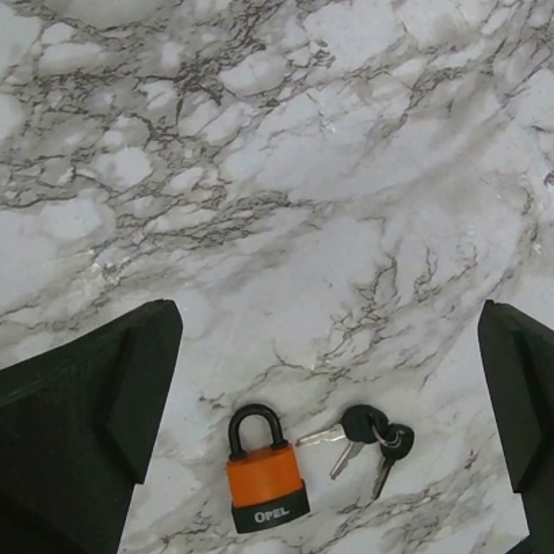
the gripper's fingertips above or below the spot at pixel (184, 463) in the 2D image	above
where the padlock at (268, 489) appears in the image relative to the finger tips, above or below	below
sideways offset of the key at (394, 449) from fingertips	0.034 m to the right
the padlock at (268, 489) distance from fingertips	0.213 m
